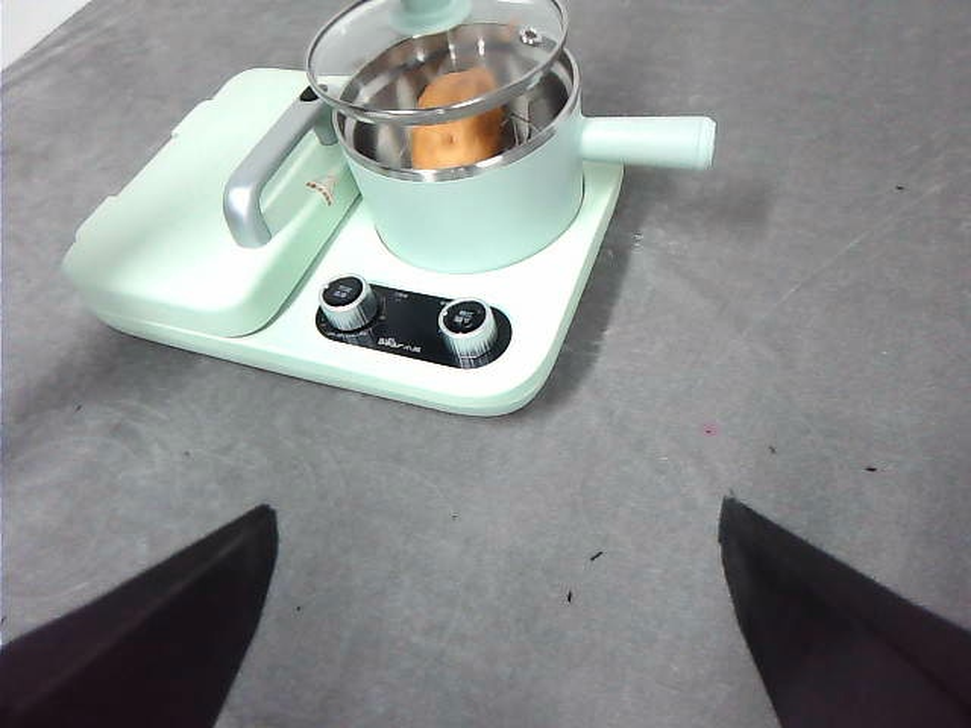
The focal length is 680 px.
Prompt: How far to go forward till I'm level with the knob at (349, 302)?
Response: 309 millimetres.

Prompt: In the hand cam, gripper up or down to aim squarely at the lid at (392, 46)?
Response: Up.

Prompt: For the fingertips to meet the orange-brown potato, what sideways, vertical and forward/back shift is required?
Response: Left by 17 millimetres, up by 47 millimetres, forward by 338 millimetres.

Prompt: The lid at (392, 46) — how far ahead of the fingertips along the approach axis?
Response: 359 millimetres.

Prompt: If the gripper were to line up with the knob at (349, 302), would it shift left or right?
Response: Left.

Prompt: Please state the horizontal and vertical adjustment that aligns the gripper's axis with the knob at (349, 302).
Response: Left by 93 millimetres, down by 48 millimetres.

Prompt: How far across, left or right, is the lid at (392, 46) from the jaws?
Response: Left by 65 millimetres.

